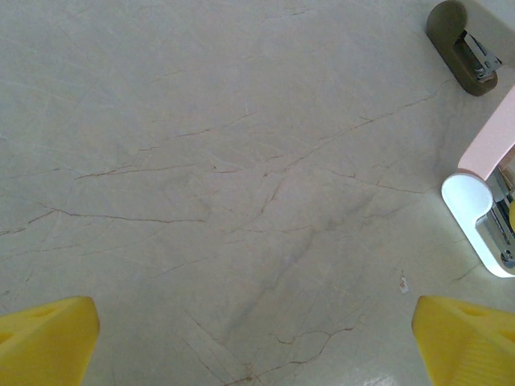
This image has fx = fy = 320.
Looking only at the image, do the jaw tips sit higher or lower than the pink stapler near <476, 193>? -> lower
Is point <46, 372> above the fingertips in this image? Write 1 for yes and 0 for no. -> 0
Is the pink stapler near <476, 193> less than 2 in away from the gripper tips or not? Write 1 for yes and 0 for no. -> 0
